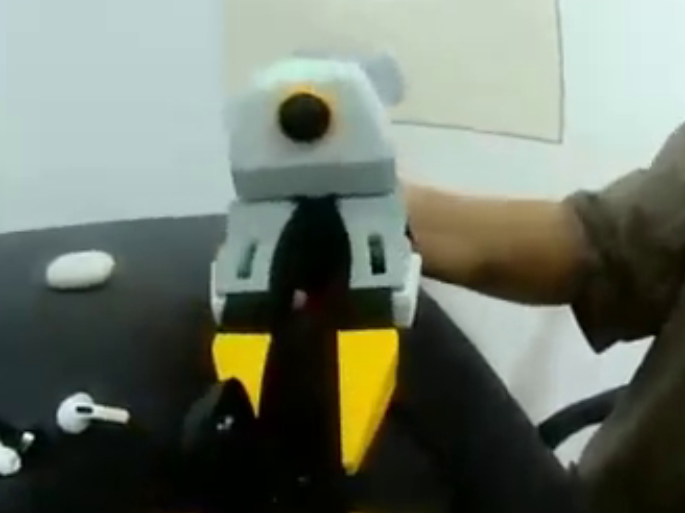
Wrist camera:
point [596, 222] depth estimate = 30.8 centimeters.
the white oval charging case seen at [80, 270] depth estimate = 32.8 centimeters.
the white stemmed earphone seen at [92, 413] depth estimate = 15.8 centimeters.
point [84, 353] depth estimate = 22.4 centimeters.
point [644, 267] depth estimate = 28.0 centimeters.
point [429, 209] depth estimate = 30.8 centimeters.
